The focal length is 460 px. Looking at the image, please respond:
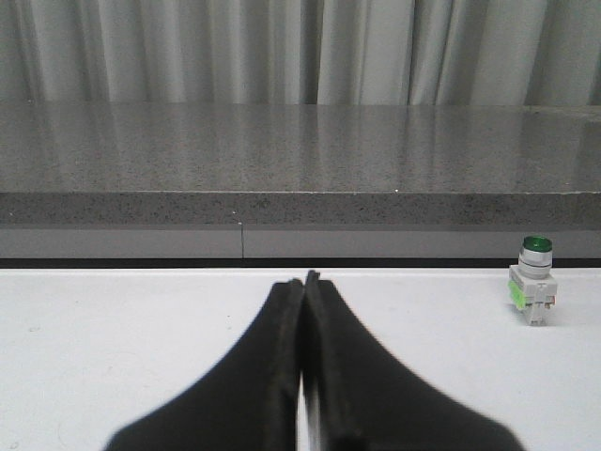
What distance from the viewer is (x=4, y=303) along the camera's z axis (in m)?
0.478

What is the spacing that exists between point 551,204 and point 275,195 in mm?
305

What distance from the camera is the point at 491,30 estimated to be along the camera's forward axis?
110.0 centimetres

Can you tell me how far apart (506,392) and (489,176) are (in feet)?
0.911

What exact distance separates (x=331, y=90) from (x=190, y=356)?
821 millimetres

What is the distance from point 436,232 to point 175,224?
11.93 inches

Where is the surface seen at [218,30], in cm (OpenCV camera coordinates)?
(-19.2, -40.2, 107.1)

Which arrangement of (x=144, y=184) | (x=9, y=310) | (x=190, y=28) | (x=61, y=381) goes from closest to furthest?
(x=61, y=381) < (x=9, y=310) < (x=144, y=184) < (x=190, y=28)

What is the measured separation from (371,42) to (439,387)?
0.862m

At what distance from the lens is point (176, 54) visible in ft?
3.565

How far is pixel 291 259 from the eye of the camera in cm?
55.8

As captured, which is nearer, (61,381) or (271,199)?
(61,381)

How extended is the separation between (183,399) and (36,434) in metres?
0.339

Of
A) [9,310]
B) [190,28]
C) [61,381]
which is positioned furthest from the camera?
[190,28]

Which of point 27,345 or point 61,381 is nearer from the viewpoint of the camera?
point 61,381

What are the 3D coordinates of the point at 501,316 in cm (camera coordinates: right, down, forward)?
(19.8, 11.0, 45.8)

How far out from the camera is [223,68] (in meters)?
1.105

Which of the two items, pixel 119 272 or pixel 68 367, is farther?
pixel 119 272

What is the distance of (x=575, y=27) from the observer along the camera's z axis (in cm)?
110.3

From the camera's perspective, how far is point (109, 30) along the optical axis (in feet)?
3.493

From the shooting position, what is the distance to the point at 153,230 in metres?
0.539

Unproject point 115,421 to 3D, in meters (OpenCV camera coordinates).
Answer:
(-0.135, 0.157, 0.338)

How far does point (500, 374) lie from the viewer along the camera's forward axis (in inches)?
15.08
